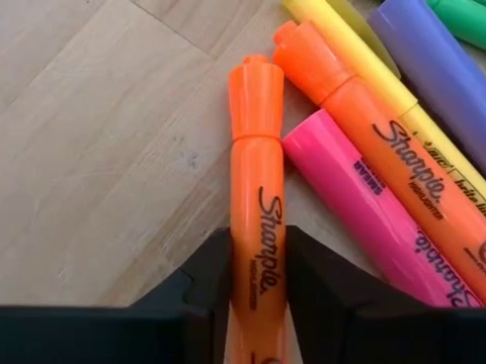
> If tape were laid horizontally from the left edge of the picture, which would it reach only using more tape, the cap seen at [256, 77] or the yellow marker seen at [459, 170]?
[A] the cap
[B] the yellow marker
[B] the yellow marker
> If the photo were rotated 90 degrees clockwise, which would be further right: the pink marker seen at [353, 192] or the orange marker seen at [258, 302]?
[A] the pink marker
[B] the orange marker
[A] the pink marker
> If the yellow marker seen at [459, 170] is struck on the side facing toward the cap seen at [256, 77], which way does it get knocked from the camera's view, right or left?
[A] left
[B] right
[B] right
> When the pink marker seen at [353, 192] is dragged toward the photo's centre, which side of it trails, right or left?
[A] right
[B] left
[A] right
